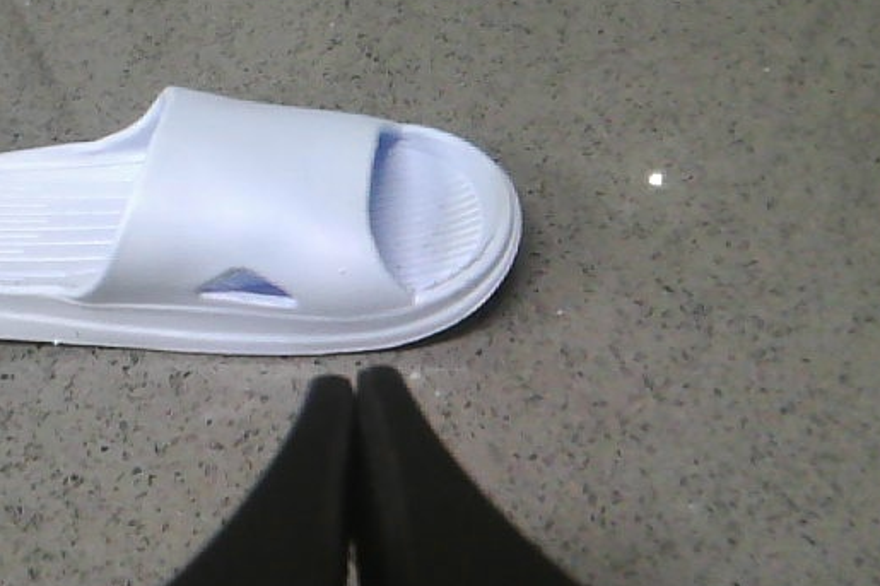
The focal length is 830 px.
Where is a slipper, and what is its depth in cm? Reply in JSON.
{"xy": [224, 224], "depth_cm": 26.3}
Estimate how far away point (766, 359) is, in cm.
25.5
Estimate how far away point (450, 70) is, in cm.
37.6
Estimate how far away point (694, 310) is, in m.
0.27
